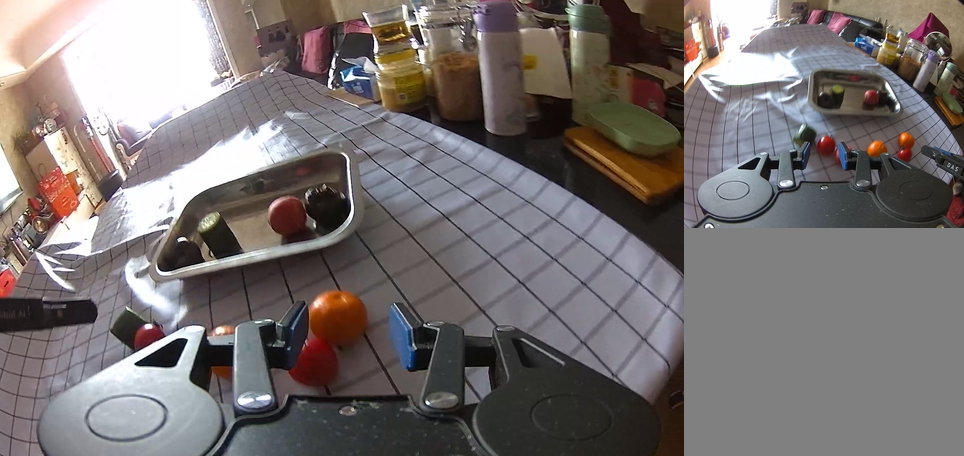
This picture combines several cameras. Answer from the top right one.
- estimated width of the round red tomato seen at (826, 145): 3.6 cm.
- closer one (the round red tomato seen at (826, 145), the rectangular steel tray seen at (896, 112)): The round red tomato.
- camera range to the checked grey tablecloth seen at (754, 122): 26.8 cm.
